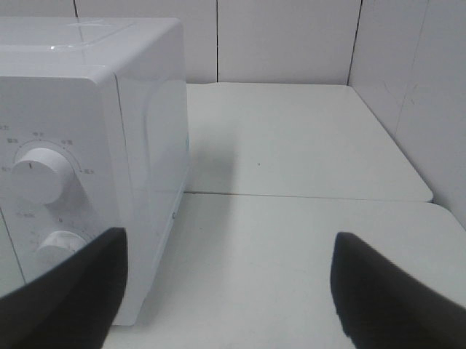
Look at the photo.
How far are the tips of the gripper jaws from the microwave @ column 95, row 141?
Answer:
171 mm
